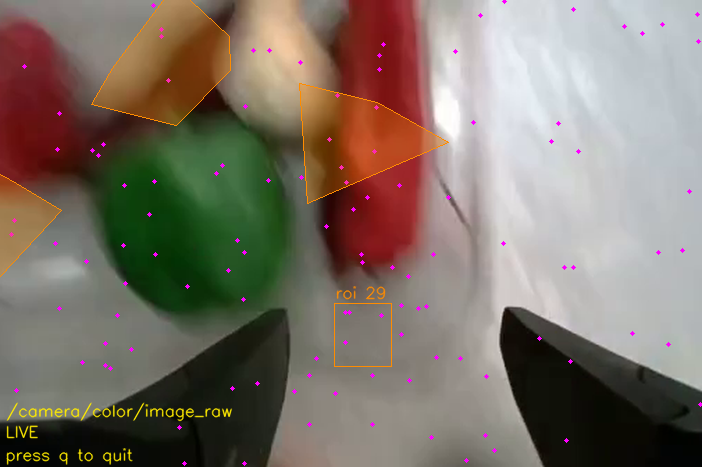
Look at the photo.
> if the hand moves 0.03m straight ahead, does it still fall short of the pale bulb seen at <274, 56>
Yes.
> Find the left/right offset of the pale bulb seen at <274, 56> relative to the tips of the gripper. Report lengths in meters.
0.038m to the left.
